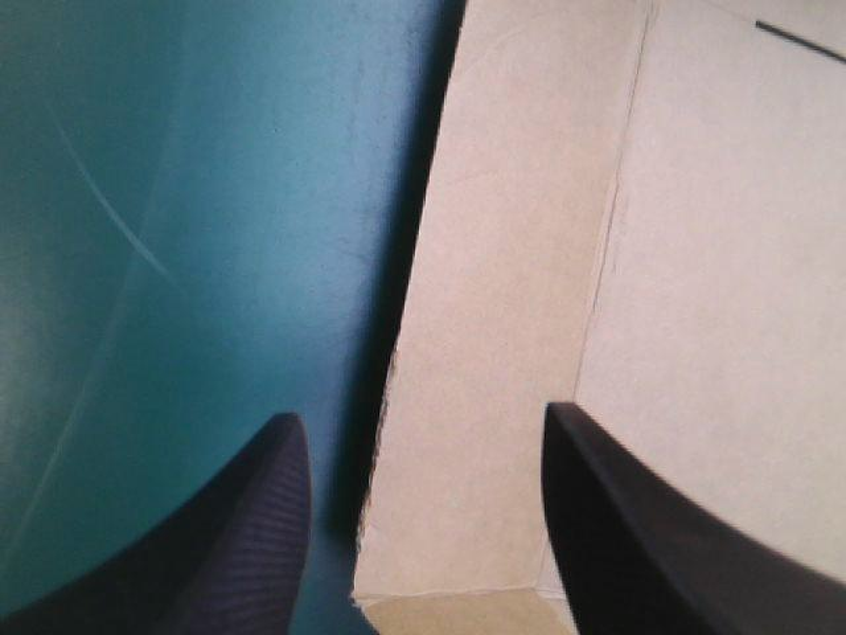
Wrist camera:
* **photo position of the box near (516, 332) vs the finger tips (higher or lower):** higher
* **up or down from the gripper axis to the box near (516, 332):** down
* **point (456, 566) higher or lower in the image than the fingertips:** lower
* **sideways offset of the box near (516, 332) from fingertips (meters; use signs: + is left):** -0.044
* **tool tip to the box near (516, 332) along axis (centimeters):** 16.6
